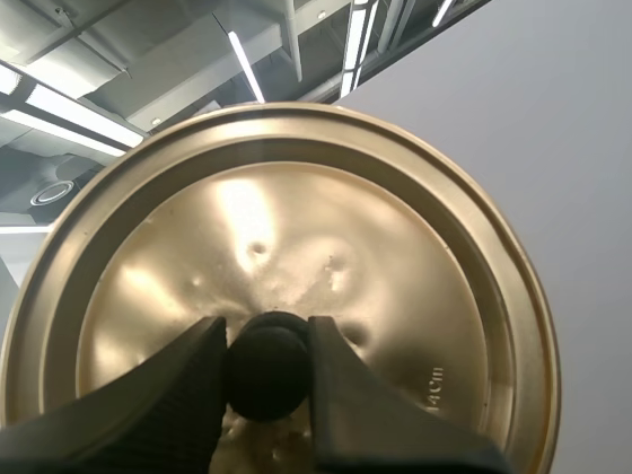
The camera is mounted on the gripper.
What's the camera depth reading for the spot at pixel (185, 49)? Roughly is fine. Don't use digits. eight feet
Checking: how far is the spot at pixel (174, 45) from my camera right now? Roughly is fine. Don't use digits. eight feet
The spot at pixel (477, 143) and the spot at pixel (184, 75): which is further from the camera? the spot at pixel (184, 75)
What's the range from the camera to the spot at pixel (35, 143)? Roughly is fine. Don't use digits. eight feet
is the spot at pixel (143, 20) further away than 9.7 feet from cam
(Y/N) N
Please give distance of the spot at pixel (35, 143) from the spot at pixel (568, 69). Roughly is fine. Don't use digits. nine feet
